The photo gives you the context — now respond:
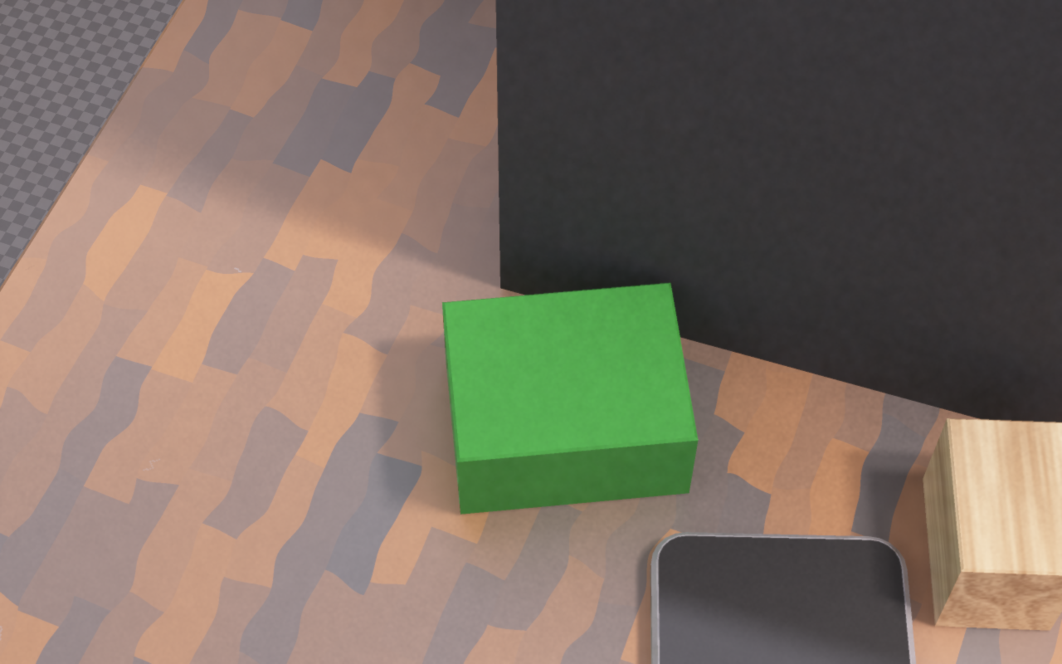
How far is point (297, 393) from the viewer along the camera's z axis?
1.915 ft

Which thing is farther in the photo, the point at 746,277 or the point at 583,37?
the point at 746,277

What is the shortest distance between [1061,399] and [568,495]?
0.152m

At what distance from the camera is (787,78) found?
0.478 metres

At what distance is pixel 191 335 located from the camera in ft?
1.952

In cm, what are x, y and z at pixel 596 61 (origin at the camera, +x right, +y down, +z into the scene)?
(1.8, -7.3, 49.6)

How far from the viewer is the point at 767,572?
0.543m

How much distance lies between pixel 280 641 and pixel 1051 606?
0.223 meters

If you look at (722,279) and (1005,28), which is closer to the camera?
(1005,28)

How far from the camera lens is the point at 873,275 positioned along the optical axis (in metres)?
0.536

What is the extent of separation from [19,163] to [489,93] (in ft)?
2.812

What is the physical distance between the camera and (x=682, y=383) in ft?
1.790

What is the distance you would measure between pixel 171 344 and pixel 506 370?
0.118 metres

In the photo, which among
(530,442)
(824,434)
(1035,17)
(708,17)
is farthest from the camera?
(824,434)

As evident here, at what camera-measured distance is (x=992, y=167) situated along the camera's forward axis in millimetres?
481

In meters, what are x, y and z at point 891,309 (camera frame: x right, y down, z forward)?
(0.107, -0.007, 0.547)

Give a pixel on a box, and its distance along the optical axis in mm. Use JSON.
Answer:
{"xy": [568, 398], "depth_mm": 543}

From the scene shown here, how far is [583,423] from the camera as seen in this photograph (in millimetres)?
538
